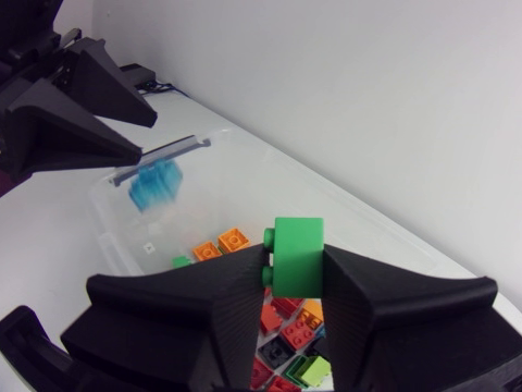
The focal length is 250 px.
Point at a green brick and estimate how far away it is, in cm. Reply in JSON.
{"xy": [297, 236], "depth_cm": 9.2}
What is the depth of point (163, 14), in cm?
66.5
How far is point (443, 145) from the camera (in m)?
0.373
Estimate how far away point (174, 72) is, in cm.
75.5
